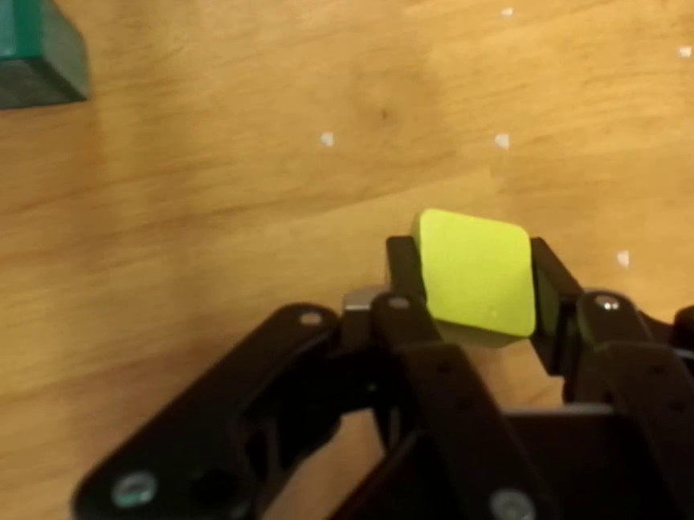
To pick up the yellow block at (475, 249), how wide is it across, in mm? Just about 31 millimetres.
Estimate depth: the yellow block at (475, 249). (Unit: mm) Estimated at 161 millimetres.
